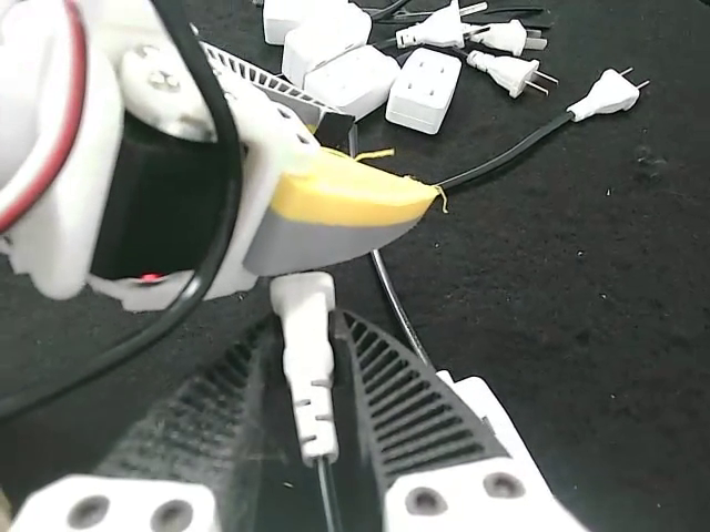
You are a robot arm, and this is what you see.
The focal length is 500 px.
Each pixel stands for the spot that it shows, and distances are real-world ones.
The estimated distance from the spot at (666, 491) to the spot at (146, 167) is 0.204 meters.
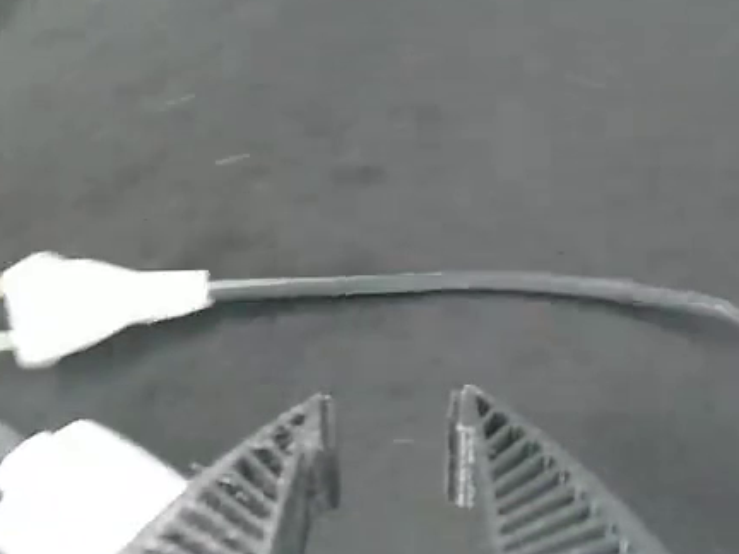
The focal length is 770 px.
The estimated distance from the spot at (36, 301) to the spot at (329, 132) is 0.083 meters.
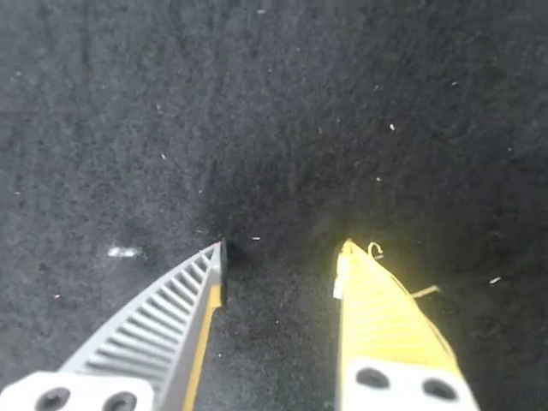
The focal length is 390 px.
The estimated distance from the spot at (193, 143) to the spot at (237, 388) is 0.086 meters.
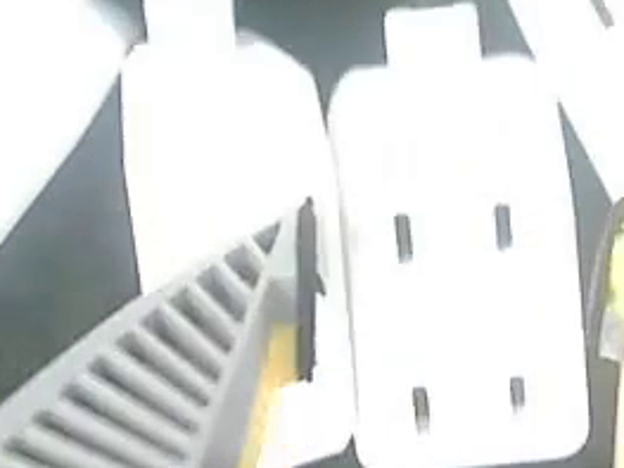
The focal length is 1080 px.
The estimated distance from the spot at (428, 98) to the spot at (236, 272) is 0.028 meters.
